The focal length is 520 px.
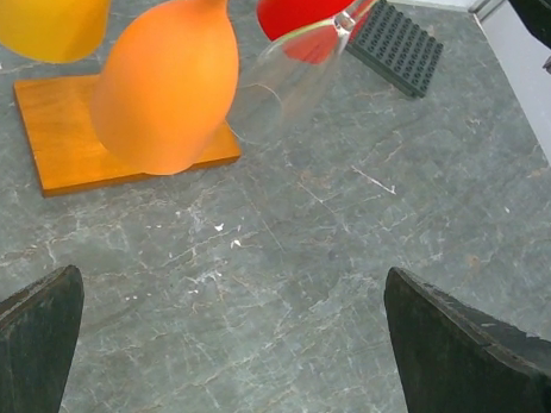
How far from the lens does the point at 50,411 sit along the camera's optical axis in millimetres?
119

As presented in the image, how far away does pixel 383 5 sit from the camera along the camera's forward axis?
2.638 feet

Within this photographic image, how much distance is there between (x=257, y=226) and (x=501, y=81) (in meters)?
0.574

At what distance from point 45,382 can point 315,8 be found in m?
0.355

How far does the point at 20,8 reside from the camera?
29.1 cm

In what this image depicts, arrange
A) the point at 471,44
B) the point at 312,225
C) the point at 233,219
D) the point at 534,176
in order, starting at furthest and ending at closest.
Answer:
1. the point at 471,44
2. the point at 534,176
3. the point at 312,225
4. the point at 233,219

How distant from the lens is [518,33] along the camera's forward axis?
0.933 m

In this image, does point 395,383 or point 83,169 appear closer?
point 83,169

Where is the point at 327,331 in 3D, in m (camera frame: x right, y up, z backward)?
(0.055, -0.133, -0.550)

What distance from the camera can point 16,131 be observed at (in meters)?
0.486

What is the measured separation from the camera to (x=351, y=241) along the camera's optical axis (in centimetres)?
61.5

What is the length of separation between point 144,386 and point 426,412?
37.7 centimetres

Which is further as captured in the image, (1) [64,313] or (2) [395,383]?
(2) [395,383]

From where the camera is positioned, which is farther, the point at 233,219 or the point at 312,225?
the point at 312,225

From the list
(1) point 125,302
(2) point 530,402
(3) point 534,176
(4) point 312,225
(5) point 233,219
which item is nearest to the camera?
(2) point 530,402

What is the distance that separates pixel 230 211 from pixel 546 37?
1.170 ft

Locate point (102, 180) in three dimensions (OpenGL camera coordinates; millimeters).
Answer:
(-168, 25, -489)

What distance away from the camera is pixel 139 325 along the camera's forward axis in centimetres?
46.5

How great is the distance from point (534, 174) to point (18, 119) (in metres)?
0.743

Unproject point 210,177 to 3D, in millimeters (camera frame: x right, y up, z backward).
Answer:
(-73, 31, -563)

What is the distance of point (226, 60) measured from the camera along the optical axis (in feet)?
0.937

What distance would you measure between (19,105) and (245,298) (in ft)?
0.954

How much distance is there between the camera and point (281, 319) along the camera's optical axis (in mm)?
532
